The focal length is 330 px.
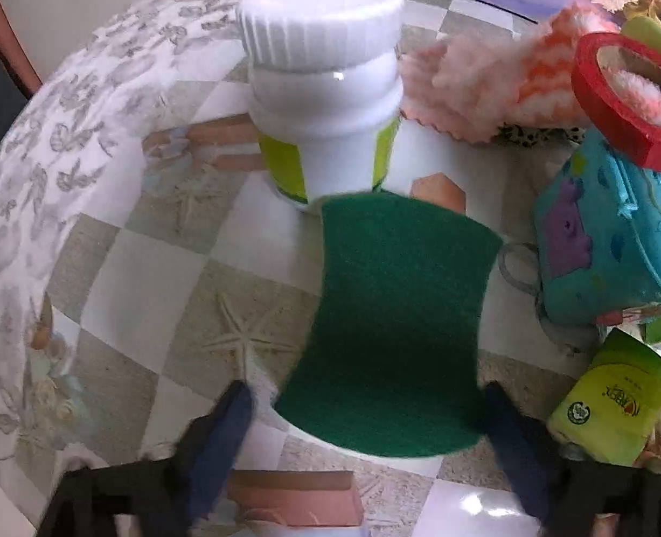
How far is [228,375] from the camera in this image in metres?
0.135

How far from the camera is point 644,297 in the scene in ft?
0.237

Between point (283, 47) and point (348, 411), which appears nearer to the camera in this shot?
point (283, 47)

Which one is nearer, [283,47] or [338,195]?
[283,47]

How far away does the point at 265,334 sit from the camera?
0.141m

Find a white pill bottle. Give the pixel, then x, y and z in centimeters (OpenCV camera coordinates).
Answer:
[324, 83], at (-0.3, -5.4, 8.6)

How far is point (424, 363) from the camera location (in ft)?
0.346

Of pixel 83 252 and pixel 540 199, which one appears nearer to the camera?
pixel 540 199

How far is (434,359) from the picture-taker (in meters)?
0.106

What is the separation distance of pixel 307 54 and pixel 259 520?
17.2 cm

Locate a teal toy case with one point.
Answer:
[628, 244]

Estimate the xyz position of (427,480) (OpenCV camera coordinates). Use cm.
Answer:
(3.9, 8.9, 11.4)

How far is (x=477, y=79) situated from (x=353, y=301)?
0.397 ft

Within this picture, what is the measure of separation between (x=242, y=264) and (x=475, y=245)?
104 mm

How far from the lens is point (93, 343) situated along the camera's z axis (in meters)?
0.144

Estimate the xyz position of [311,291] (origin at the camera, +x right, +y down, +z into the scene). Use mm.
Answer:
(-9, 10, 147)

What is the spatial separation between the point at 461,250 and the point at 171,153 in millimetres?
176

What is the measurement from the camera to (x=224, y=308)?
0.146m

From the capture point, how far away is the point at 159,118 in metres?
0.197

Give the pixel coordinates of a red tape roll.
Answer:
(639, 99)

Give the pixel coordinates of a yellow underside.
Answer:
(396, 326)
